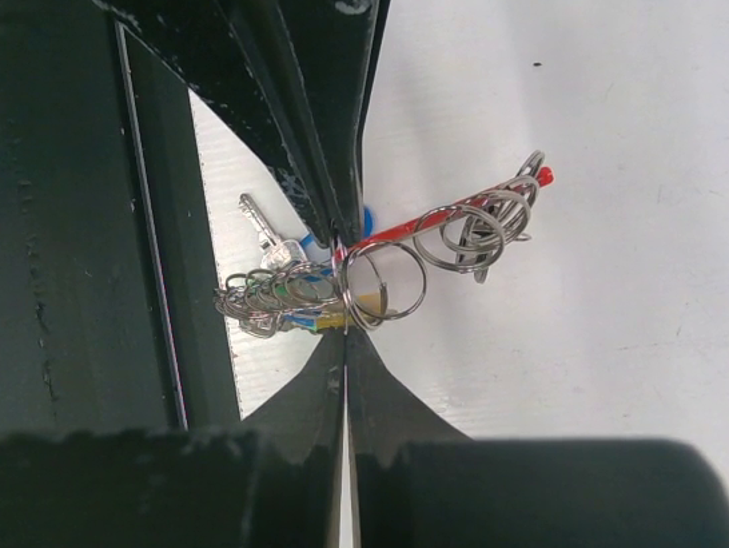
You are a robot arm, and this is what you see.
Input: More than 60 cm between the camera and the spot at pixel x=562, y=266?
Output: No
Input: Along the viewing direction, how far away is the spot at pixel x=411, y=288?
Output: 26.5 cm
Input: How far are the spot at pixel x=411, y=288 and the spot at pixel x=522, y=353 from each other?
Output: 6.4 cm
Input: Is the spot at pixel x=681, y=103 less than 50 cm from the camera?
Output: Yes
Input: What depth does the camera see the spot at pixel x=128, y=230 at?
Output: 27.0 cm
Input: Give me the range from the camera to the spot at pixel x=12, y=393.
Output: 26.9 cm
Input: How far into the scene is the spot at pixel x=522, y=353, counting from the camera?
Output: 26.2 cm
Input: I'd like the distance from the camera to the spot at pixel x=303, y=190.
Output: 12.6 cm
